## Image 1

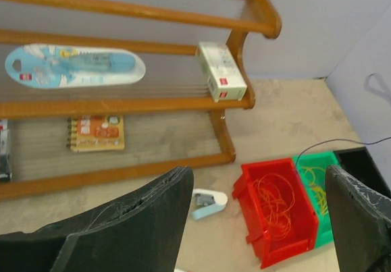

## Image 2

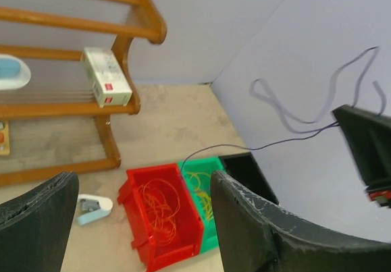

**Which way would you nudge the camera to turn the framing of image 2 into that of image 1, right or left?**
left

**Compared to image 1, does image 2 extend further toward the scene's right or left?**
right

